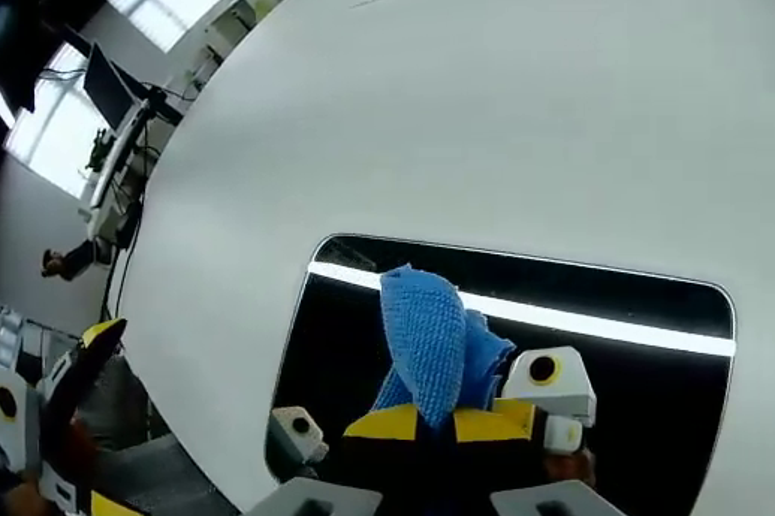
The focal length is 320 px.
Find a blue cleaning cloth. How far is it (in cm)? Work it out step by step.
Location: (442, 346)
Opposite edges: (417, 407), (455, 289)
Size in pixels = √((455 - 417)² + (407 - 289)²) = 124 px
Actual size ≈ 3.9 cm
Depth = focal length · actual size / size in pixels = 320 · 3.9 / 124 = 10.1 cm
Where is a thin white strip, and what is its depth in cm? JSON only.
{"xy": [578, 323], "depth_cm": 12.0}
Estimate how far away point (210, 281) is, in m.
0.234
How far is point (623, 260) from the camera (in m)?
0.122
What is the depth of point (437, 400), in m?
0.088
